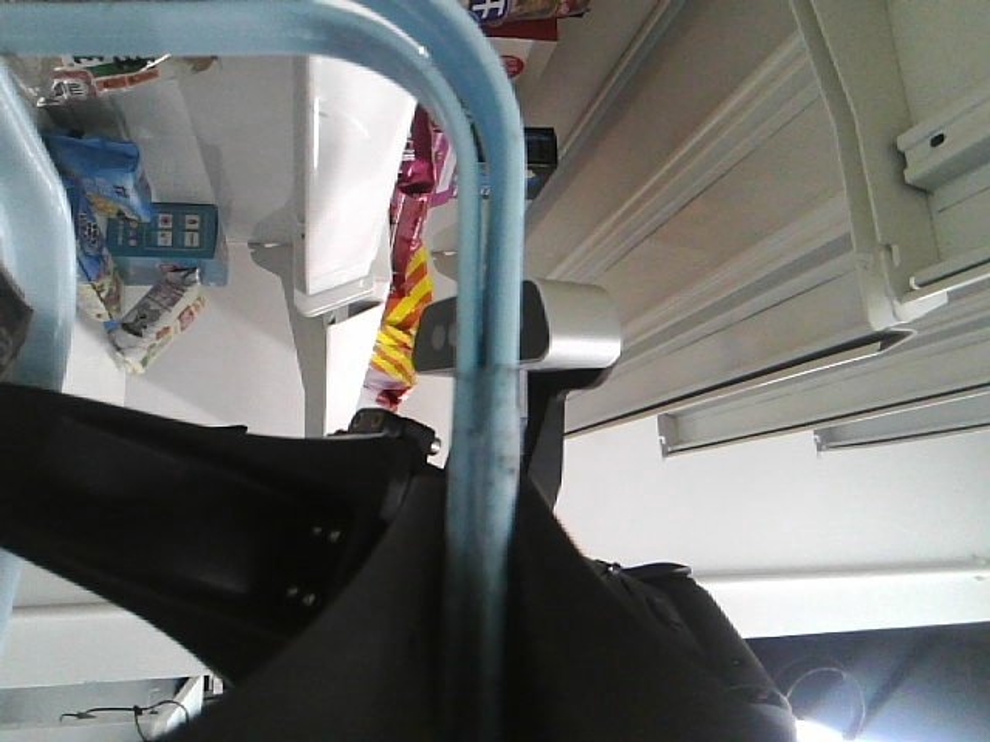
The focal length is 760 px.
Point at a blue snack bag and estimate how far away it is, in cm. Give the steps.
Position in the image: (104, 166)
Opposite edges: (95, 208), (101, 138)
Size in the image = sqrt((101 - 95)**2 + (208 - 138)**2) = 70 px
Real size ~ 7.8 cm
Depth = focal length * real size / size in the image = 760 * 7.8 / 70 = 84.7 cm
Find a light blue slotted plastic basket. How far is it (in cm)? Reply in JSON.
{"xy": [424, 45], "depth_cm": 10.6}
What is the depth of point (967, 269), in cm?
36.7
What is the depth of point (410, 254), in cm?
52.2
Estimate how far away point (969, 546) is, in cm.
146.4
